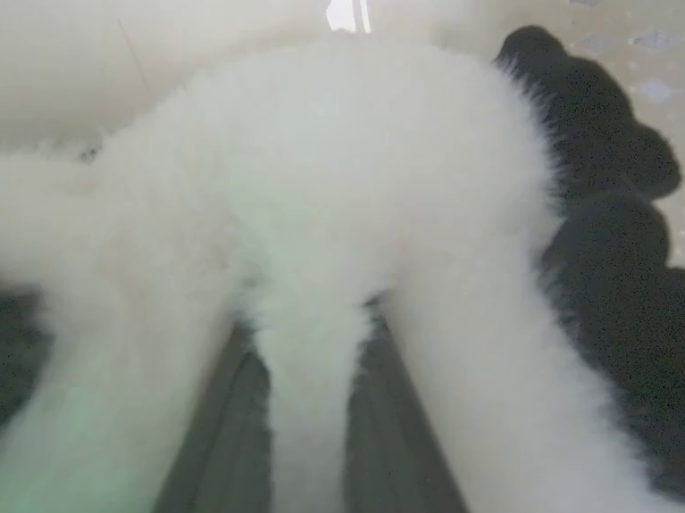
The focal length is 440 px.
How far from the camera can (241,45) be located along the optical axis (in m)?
0.122

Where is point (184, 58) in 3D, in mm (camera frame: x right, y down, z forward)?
(-46, -58, 121)

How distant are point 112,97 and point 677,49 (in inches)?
5.90

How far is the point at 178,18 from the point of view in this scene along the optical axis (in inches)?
4.55

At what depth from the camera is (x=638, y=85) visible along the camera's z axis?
0.112 metres

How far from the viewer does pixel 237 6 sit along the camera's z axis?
116 mm

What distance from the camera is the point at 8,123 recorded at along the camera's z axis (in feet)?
0.402

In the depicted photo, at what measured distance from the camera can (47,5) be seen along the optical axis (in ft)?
0.359

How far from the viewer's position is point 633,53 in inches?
4.33

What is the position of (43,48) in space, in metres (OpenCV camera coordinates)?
(-0.086, -0.059, 0.115)

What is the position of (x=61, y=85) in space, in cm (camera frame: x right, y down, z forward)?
(-8.3, -5.0, 12.0)

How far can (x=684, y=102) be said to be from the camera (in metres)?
0.105

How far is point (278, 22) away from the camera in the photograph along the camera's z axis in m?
0.120
